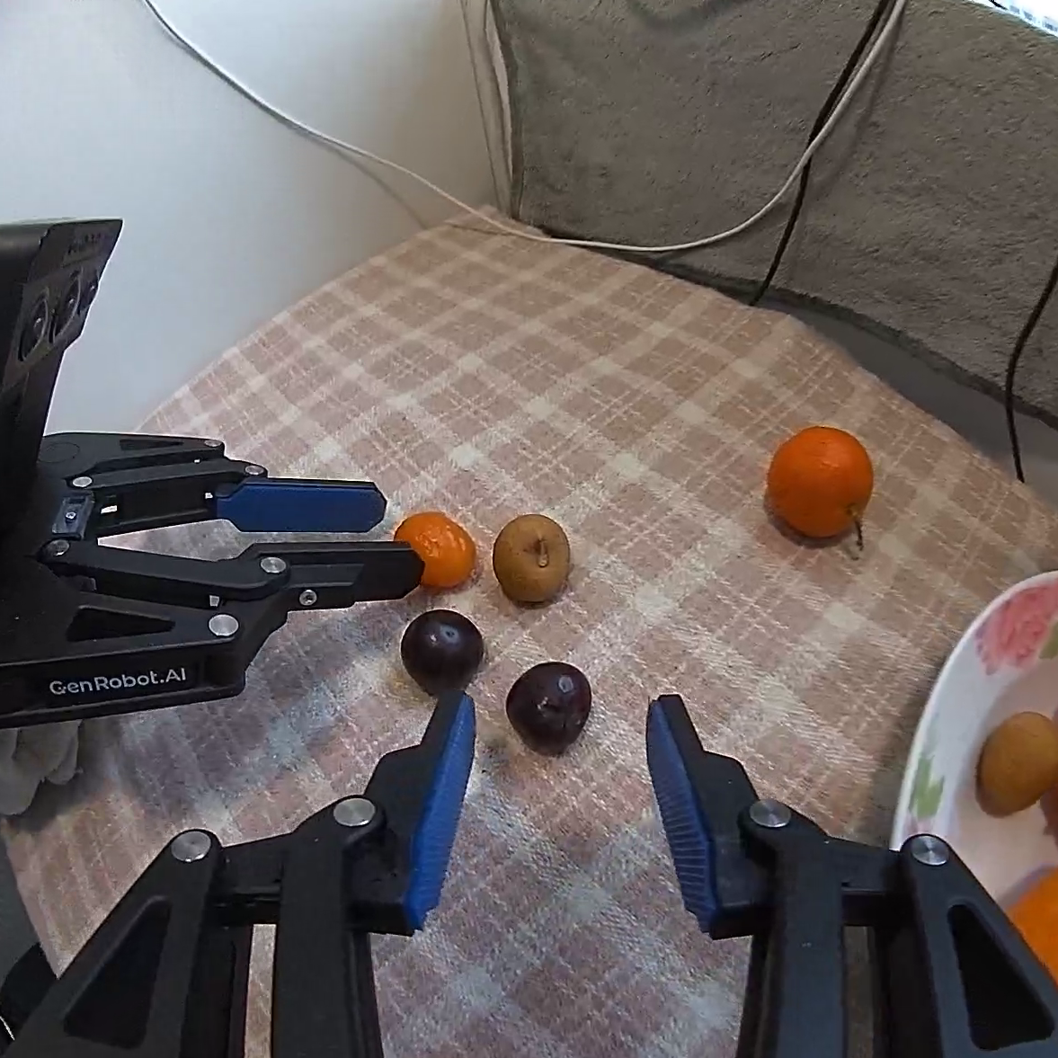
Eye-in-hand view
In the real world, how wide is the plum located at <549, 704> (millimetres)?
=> 24
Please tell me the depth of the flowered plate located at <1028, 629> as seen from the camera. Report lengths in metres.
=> 0.123
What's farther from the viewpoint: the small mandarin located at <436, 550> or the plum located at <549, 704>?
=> small mandarin
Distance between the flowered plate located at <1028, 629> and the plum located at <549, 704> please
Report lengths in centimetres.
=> 14.9
